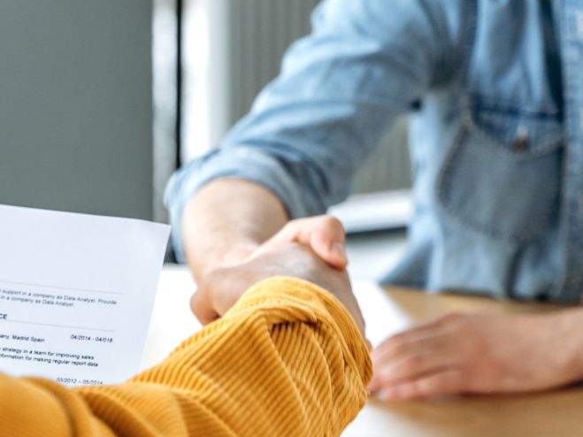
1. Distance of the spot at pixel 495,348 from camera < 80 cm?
nope
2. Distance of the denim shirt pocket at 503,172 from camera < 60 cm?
nope
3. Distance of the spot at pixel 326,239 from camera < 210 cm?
yep
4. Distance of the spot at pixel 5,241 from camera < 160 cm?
yep
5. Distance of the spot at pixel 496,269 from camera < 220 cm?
yep
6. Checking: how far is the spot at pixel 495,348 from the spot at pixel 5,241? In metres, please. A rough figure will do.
about 0.49 m
